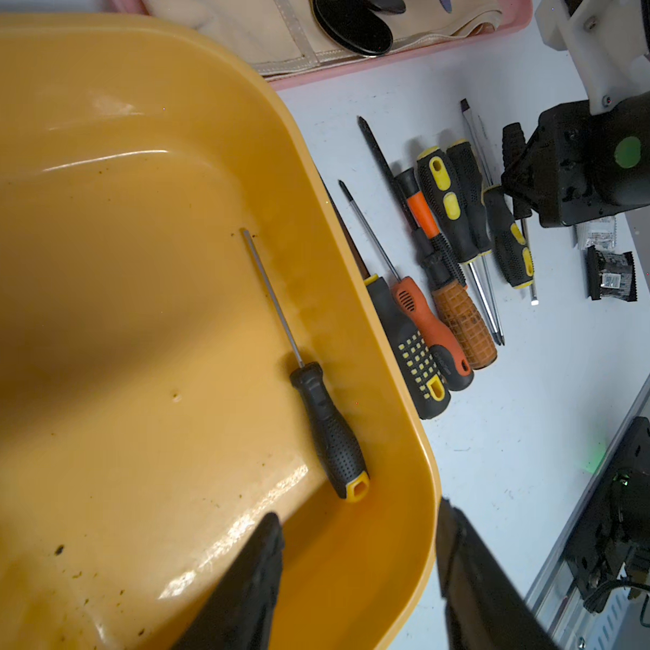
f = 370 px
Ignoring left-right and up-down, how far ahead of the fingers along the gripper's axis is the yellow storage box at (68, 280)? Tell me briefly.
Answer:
Still 8.4 cm.
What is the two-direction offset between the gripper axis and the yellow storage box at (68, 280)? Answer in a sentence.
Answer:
It's 12.5 cm left and 3.1 cm up.
